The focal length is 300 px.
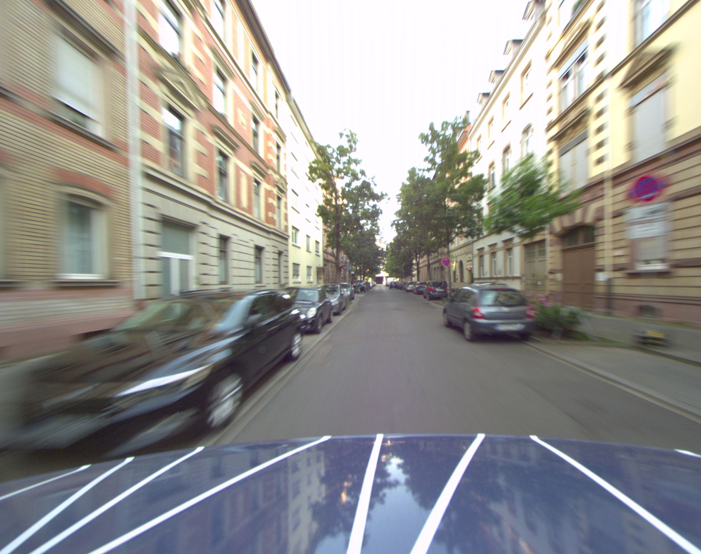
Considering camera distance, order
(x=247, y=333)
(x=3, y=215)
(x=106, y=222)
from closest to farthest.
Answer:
(x=247, y=333) < (x=3, y=215) < (x=106, y=222)

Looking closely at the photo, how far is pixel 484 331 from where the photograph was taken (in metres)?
6.64

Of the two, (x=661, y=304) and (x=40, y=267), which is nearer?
(x=40, y=267)

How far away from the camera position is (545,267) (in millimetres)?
14761

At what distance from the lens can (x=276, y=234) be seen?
61.3 feet

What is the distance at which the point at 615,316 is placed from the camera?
31.4 feet

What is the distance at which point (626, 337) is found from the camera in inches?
273

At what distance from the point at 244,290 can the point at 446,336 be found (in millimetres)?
10053

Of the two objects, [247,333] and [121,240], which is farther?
[121,240]

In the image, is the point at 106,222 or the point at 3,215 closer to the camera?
the point at 3,215

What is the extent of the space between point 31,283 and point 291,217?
1729 cm

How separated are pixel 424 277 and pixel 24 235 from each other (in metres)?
54.0

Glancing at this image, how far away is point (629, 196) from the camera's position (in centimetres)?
543

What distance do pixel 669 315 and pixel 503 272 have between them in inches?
475

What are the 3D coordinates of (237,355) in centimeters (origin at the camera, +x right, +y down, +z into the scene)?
(-133, 95, 375)

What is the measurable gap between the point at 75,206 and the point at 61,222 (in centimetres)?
51

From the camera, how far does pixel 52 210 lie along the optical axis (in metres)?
6.70

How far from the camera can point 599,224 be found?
10.4 metres

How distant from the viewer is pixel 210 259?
11.9m

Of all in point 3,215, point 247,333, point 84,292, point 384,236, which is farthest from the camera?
point 384,236

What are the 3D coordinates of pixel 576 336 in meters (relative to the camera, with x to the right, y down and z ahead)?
(6.13, 1.60, 7.43)

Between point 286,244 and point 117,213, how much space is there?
42.1 ft

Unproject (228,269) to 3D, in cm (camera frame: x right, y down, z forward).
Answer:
(-521, -30, 1368)
